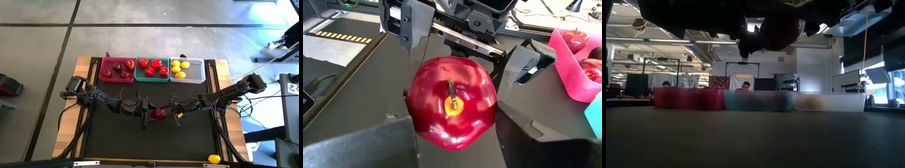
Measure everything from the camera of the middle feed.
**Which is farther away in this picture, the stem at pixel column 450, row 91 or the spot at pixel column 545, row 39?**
That's the spot at pixel column 545, row 39.

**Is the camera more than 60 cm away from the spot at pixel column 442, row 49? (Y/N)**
N.

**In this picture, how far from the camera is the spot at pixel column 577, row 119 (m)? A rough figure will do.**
I'd say 0.32 m.

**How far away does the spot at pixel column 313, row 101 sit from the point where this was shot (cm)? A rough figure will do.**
28 cm or so.

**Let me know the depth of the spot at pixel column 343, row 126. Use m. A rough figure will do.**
Somewhere near 0.27 m.

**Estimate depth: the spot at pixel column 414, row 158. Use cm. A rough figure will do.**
7 cm, roughly.

